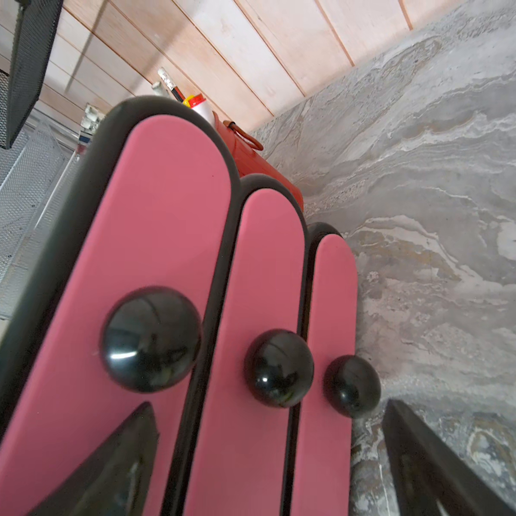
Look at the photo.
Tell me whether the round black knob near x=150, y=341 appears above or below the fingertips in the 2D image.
Above.

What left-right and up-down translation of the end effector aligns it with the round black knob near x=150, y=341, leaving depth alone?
34 millimetres to the left, 33 millimetres up.

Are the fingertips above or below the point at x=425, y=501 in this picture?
Above.

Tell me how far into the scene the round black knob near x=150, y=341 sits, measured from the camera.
79 millimetres.

